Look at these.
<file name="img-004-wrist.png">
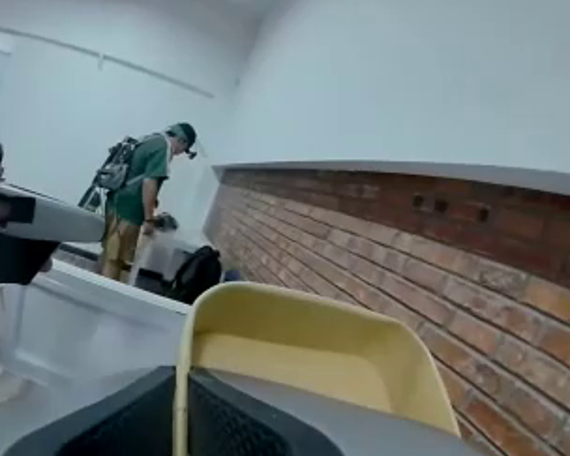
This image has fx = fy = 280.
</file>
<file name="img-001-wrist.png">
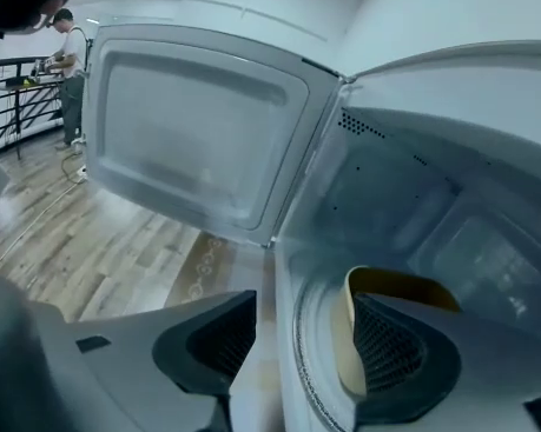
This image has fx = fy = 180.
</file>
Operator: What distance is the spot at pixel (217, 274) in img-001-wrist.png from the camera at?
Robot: Roughly 23cm.
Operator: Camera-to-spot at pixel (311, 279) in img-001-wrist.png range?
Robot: Approximately 21cm.
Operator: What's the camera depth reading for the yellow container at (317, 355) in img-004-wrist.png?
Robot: It's roughly 16cm from the lens.
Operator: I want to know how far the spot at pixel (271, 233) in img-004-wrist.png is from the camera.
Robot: Approximately 149cm.
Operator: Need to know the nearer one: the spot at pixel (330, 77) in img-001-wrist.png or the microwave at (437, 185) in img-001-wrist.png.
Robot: The spot at pixel (330, 77) in img-001-wrist.png.
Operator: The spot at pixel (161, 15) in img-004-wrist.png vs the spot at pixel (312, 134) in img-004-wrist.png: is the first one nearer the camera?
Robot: no
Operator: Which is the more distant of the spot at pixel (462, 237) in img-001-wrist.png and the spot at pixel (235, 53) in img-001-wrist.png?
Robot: Looks like the spot at pixel (462, 237) in img-001-wrist.png.
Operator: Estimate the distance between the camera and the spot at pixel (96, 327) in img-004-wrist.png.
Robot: The spot at pixel (96, 327) in img-004-wrist.png sits about 37cm away.
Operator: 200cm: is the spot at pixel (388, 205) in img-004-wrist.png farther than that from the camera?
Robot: no
